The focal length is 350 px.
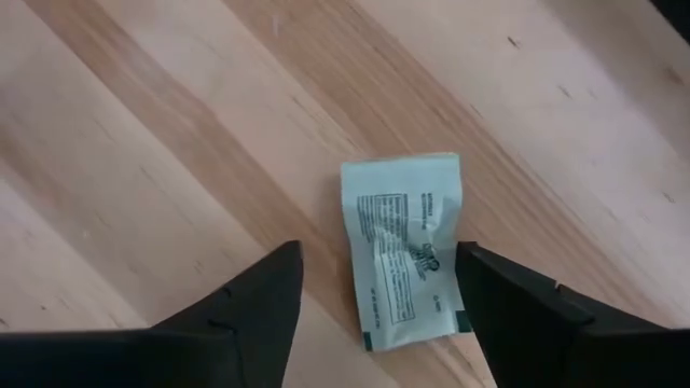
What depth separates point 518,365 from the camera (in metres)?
0.074

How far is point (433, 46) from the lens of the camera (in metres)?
0.097

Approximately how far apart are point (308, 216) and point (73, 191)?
6.6 centimetres

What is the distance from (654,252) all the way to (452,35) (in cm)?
8.8

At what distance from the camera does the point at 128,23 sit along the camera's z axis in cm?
9.5

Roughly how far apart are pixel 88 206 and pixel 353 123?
7.8cm

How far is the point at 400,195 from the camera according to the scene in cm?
9.5

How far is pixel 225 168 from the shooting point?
0.320ft

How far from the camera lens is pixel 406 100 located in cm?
9.8

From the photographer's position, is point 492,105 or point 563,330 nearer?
point 563,330

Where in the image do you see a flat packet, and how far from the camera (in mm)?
(404,250), 98 mm

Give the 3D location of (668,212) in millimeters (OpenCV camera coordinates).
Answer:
(94, 5, 102)

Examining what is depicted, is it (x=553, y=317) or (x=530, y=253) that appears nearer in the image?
(x=553, y=317)

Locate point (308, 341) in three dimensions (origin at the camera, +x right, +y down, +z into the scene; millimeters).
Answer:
(-12, 42, 100)

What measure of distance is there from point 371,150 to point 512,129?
41 mm

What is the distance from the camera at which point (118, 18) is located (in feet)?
0.310

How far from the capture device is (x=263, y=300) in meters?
0.072
